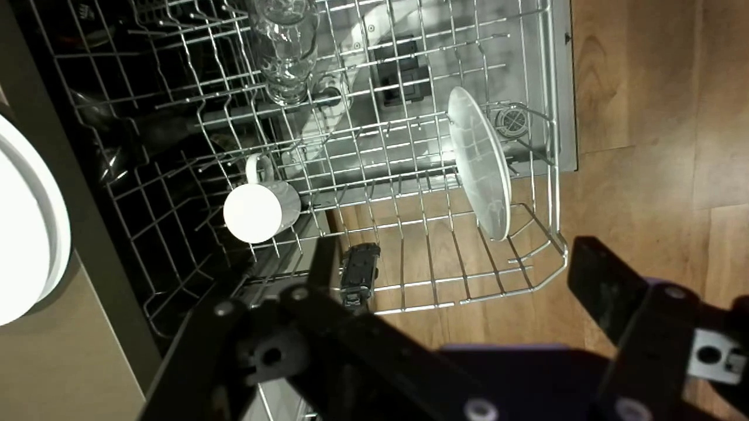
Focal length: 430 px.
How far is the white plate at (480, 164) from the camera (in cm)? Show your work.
Real size ~ 19.3 cm
Edge pixels: (461, 86), (502, 240)
Size in the image = sqrt((502 - 461)**2 + (240 - 86)**2) = 159 px
Depth = focal length * real size / size in the image = 430 * 19.3 / 159 = 52.2 cm
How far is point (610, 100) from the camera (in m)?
1.151
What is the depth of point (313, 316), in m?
0.107
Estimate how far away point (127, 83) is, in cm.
58.9
